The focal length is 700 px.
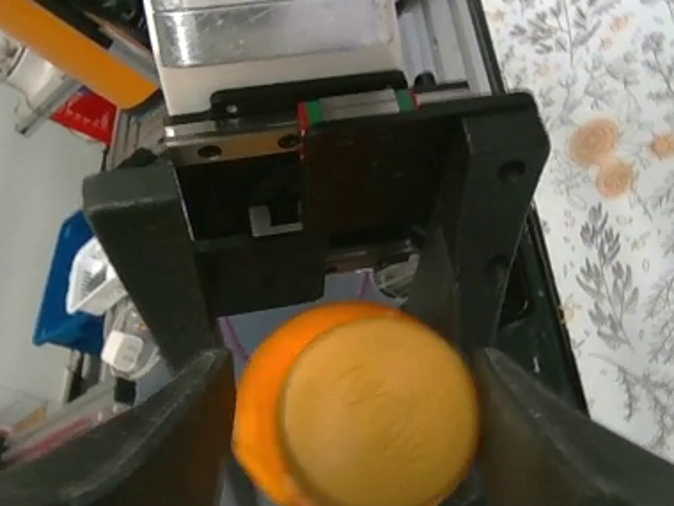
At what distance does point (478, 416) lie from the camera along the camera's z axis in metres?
0.140

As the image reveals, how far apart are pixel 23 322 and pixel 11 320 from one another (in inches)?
1.76

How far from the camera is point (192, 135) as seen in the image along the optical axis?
172mm

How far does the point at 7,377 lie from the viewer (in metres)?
2.301

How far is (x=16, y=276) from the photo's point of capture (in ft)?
8.172

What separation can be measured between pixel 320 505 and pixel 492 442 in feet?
0.125

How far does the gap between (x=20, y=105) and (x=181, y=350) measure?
1326 mm

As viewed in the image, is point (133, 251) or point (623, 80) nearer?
point (133, 251)

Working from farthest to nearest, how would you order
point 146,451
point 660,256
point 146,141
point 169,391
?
point 146,141 > point 660,256 > point 169,391 > point 146,451

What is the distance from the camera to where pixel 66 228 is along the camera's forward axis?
6.367 ft

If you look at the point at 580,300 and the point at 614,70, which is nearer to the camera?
the point at 580,300

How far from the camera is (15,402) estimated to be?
2.289 meters

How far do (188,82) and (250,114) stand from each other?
0.017m

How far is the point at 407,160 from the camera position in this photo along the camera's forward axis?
0.186m

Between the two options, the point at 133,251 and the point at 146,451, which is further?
the point at 133,251

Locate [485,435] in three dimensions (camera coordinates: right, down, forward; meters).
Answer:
(0.029, 0.035, 0.132)

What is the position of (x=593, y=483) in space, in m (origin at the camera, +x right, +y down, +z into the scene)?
(0.029, 0.026, 0.076)

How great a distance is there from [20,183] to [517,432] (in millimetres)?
2862

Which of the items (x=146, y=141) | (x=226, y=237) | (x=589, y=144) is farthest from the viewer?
(x=146, y=141)

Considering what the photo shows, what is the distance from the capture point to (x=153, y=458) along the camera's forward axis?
93mm

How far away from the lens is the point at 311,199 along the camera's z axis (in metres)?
0.193

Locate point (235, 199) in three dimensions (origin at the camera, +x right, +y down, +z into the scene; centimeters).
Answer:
(-2.8, -1.5, 19.6)

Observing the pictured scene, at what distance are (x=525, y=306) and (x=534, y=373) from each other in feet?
0.163
